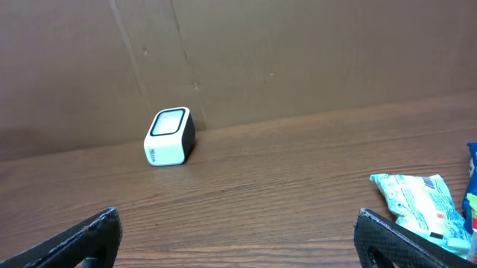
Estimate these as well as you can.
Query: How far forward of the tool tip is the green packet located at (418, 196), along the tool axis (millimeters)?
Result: 143
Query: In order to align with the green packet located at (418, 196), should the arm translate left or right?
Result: right
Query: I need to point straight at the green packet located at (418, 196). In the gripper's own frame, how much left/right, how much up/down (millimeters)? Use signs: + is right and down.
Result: [202, 104]
